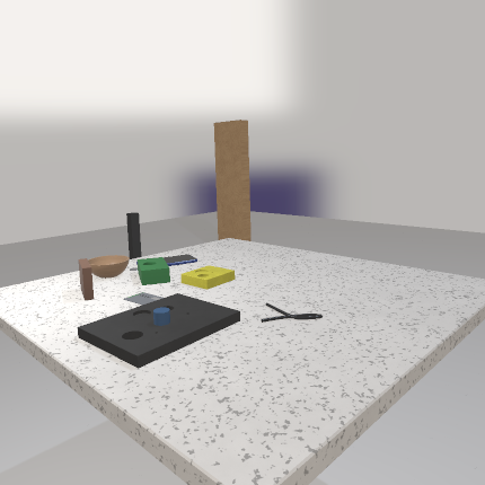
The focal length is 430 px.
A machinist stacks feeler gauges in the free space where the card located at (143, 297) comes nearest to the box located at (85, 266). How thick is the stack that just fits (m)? 0.062
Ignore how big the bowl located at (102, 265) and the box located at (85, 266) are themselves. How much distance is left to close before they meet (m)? 0.048
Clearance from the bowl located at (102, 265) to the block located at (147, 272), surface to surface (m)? 0.020
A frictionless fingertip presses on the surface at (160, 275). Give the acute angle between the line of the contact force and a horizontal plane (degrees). 0
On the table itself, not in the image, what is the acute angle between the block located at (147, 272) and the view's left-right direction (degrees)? 72
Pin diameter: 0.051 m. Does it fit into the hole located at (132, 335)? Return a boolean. False
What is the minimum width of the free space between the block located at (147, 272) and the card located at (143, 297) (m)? 0.054
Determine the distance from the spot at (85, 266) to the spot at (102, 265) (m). 0.128
